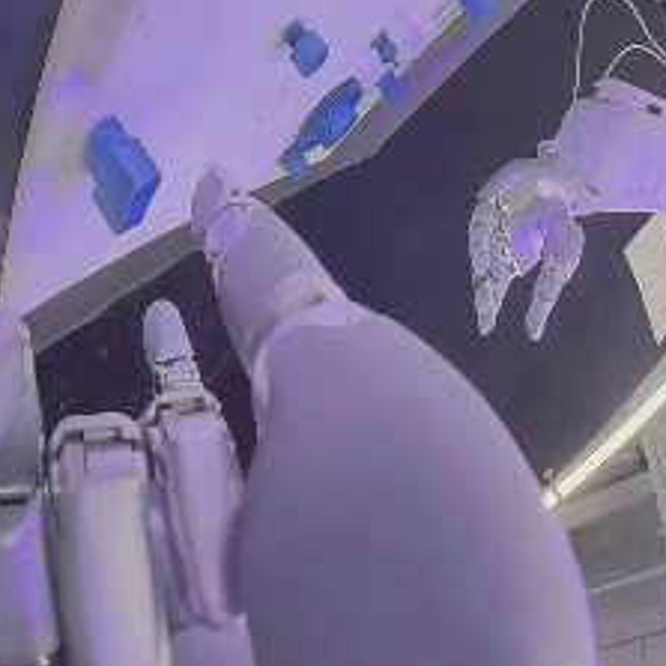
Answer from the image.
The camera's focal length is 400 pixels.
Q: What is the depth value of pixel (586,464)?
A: 232.5cm
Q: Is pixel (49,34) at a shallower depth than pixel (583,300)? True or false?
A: true
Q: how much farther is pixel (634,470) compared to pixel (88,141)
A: 264.5cm
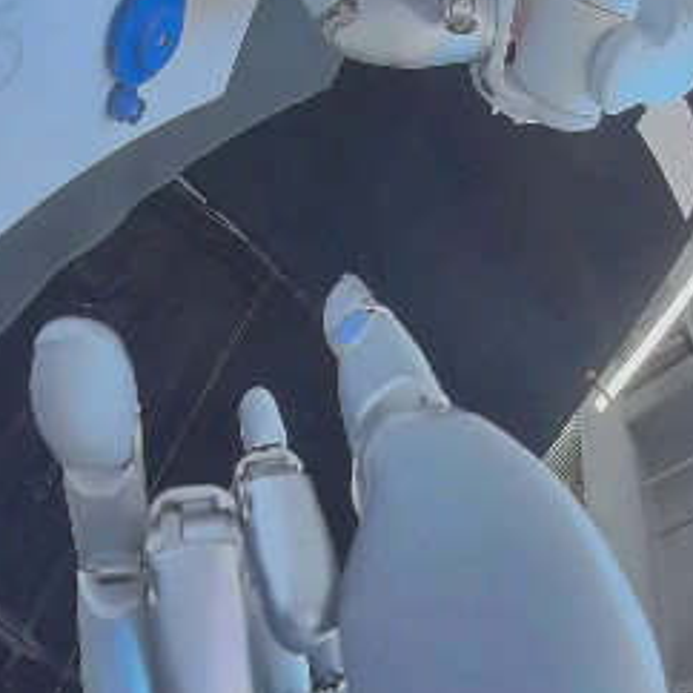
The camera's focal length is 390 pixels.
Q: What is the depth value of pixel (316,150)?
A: 97.2cm
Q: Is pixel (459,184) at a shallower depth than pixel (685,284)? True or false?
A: true
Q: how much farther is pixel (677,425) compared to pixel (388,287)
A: 129.6cm
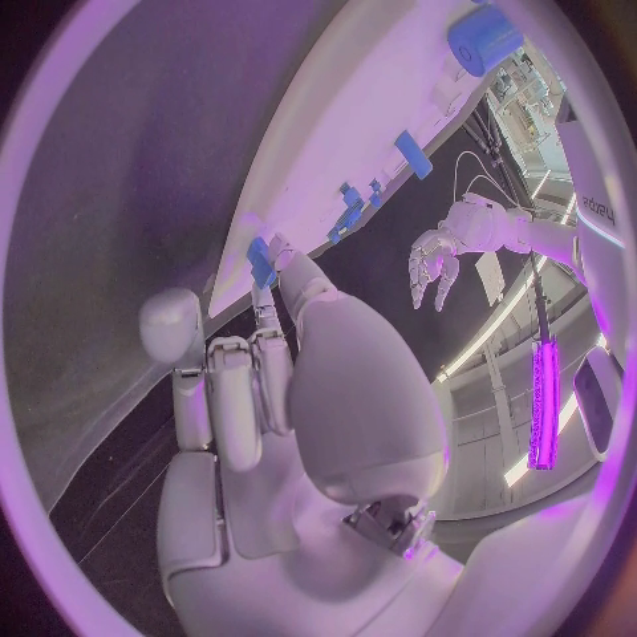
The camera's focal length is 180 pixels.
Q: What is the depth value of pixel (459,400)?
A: 227.1cm
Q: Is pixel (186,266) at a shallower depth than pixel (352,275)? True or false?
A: true
